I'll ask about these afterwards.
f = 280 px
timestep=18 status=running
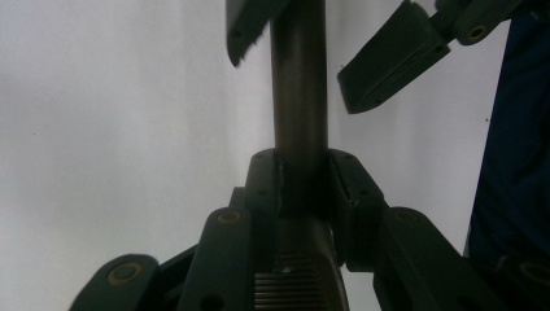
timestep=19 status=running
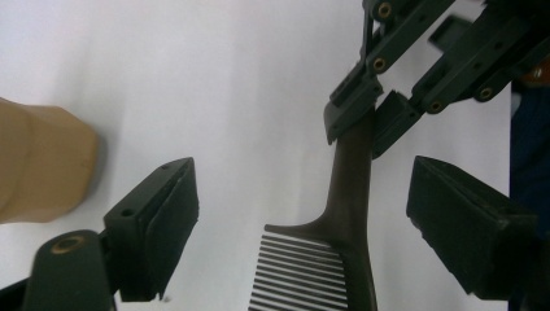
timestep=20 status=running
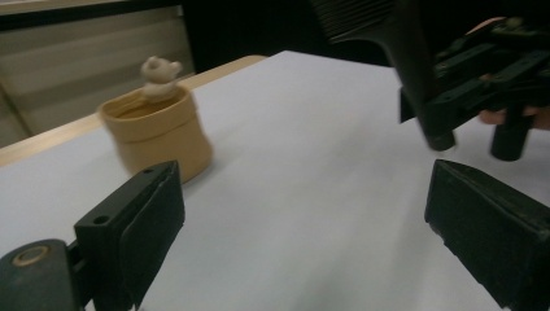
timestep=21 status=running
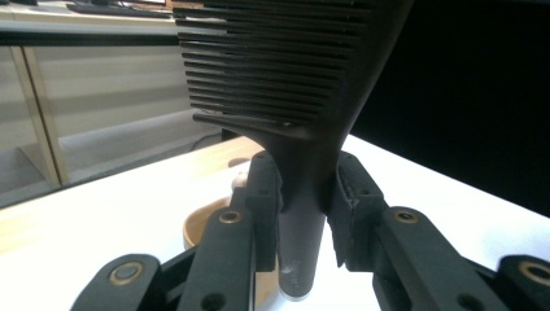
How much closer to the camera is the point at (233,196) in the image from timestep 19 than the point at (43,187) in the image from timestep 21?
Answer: 112 cm
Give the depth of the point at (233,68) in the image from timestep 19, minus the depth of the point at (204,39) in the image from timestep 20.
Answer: -105 cm
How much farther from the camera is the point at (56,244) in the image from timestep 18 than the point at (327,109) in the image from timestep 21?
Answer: 10 cm
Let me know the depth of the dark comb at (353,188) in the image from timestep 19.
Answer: 13 cm
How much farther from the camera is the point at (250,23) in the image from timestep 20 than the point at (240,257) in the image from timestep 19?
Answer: 91 cm
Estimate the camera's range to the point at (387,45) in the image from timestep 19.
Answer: 12 cm
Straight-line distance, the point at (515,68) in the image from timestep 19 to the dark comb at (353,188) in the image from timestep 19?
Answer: 9 cm
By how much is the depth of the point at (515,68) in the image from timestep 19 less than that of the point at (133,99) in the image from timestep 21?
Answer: 126 cm
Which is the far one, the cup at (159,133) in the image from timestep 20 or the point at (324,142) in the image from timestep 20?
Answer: the point at (324,142) in the image from timestep 20
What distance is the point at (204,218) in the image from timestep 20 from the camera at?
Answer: 23 cm
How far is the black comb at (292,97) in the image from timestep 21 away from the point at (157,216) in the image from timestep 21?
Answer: 29 cm
